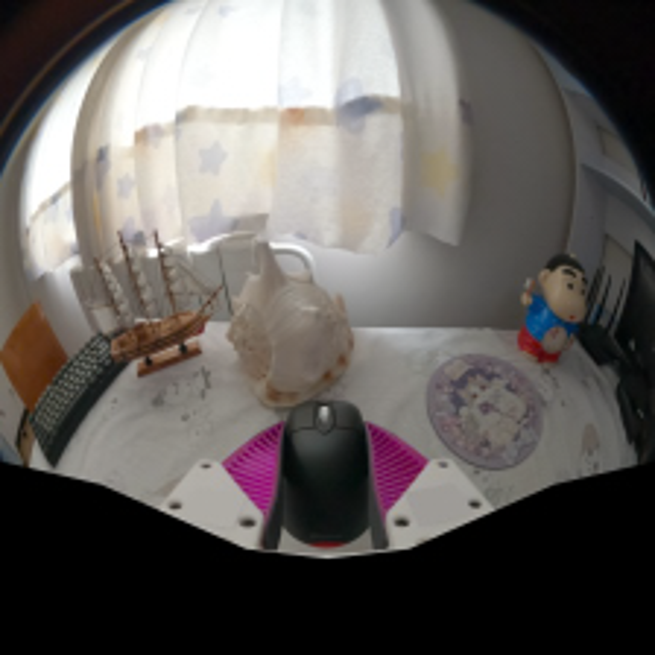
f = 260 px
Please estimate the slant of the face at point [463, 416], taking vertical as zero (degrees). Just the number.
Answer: 89
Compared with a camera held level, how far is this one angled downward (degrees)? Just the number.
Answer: 37
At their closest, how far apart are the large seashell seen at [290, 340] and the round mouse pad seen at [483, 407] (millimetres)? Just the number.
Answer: 126
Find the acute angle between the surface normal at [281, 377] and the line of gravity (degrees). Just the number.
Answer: 78
